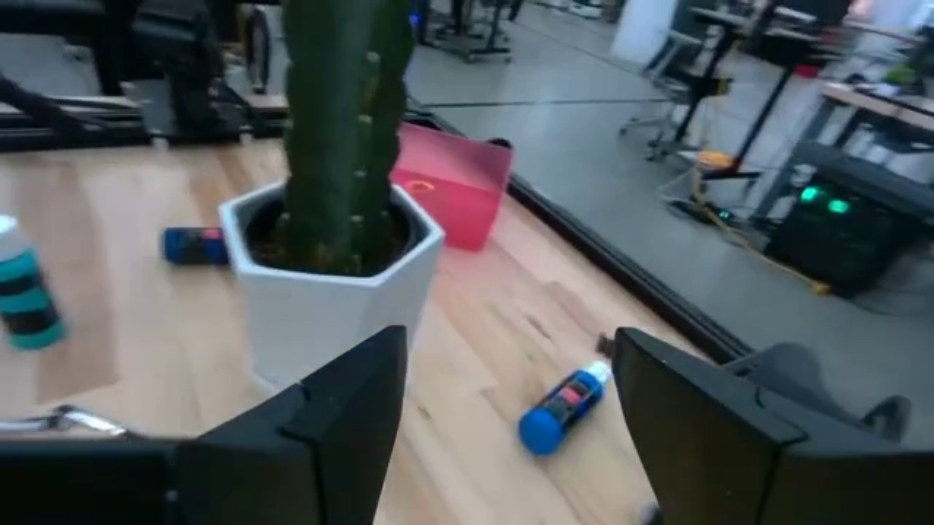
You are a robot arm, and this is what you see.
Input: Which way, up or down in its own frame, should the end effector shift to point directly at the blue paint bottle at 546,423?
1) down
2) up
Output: 1
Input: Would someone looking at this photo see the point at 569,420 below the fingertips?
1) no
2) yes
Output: 2
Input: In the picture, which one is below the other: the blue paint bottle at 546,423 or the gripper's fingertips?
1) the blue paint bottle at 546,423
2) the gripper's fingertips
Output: 1
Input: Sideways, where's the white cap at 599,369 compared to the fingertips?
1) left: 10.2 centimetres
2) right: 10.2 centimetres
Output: 2
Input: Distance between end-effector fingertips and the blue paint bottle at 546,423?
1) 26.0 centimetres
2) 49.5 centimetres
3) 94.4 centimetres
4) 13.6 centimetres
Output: 1
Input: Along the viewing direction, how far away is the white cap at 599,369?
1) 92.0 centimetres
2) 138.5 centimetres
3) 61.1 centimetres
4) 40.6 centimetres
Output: 4
